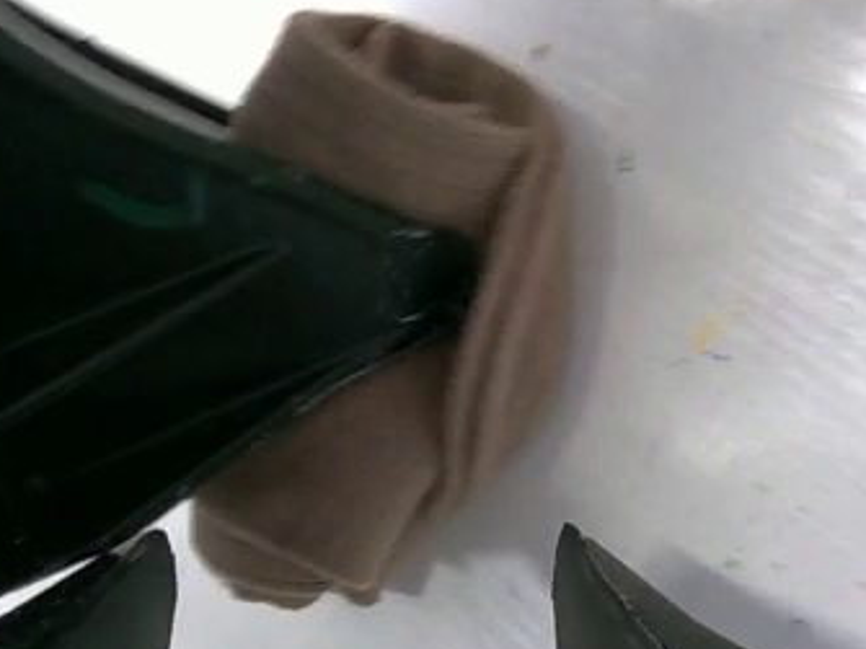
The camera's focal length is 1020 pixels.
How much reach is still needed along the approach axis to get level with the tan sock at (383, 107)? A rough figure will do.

Roughly 4cm

